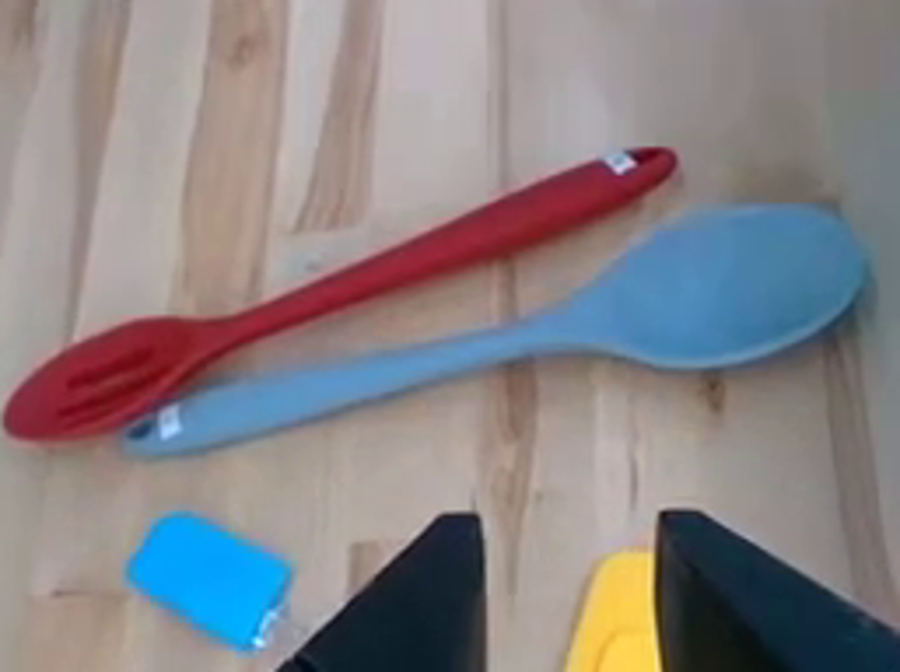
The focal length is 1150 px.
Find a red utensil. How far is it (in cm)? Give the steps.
Location: (117, 372)
Edges: (5, 426), (644, 147)
Apparent size = sqrt((644 - 5)^2 + (426 - 147)^2) = 697 px
Actual size ≈ 26.4 cm
Distance = focal length * actual size / apparent size = 1150 * 26.4 / 697 = 43.6 cm
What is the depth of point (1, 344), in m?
0.483
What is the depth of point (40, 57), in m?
0.549
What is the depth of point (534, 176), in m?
0.435
